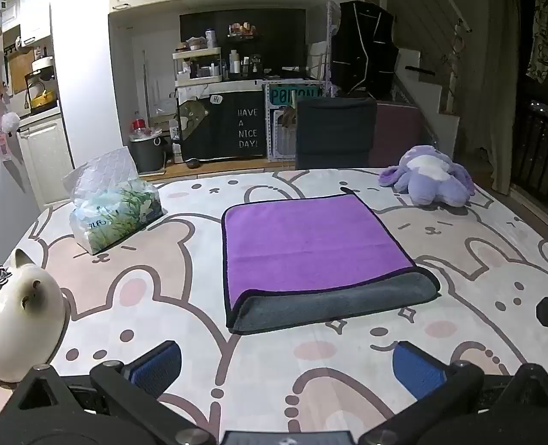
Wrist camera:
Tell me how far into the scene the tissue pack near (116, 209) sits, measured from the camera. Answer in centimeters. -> 54.0 centimeters
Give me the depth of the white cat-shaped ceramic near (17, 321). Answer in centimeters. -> 28.5 centimeters
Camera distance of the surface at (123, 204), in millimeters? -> 551 millimeters
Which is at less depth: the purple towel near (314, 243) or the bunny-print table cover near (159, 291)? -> the bunny-print table cover
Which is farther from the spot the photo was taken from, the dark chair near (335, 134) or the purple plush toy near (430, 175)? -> the dark chair
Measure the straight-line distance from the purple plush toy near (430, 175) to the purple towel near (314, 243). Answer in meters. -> 0.342 meters
